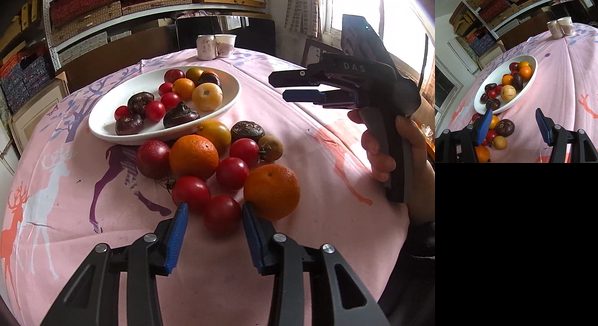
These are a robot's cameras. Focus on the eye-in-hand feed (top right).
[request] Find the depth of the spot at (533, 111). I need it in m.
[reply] 0.167 m
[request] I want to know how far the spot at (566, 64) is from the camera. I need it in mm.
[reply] 205 mm
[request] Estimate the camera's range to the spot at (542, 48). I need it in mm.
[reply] 365 mm
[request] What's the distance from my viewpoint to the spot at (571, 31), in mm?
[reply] 293 mm
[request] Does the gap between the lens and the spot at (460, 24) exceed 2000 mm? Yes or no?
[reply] no
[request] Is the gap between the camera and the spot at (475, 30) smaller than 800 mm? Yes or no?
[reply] no
